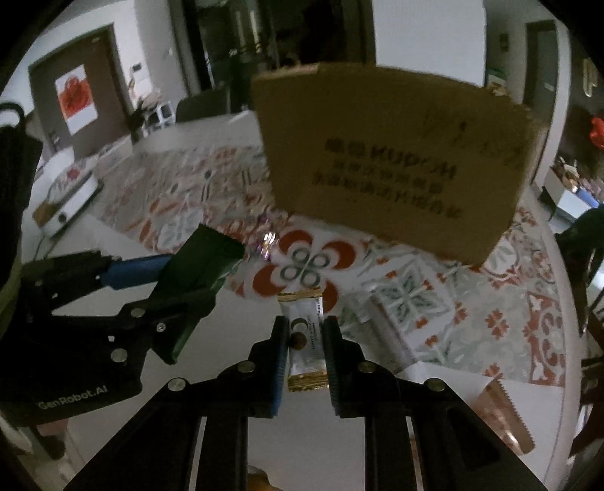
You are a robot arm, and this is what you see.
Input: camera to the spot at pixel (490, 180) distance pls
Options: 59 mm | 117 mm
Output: 117 mm
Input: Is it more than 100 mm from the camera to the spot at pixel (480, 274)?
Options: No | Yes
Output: Yes
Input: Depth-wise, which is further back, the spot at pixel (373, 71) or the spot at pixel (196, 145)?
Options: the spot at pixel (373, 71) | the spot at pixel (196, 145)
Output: the spot at pixel (196, 145)
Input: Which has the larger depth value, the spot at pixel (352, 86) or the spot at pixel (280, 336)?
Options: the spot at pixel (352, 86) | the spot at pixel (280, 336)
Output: the spot at pixel (352, 86)
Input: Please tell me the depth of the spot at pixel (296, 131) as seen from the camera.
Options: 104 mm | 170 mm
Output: 170 mm
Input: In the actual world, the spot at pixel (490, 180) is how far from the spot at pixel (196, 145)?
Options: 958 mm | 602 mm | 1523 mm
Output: 602 mm
